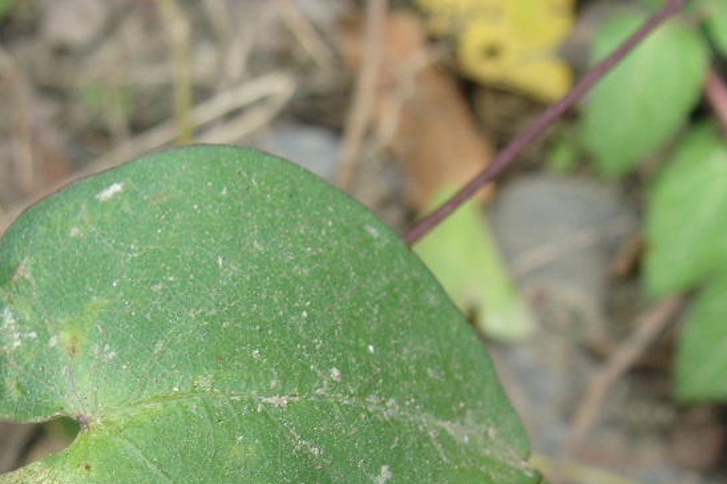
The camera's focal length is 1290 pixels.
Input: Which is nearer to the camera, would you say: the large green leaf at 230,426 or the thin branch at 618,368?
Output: That's the large green leaf.
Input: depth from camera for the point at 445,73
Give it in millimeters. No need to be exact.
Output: The camera is 248 millimeters from the point at 445,73.
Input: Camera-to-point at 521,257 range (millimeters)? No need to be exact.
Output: I'd say 240 millimeters.
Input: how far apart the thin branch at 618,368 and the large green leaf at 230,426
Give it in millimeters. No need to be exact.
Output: Roughly 117 millimeters.
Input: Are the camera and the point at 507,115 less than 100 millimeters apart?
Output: no
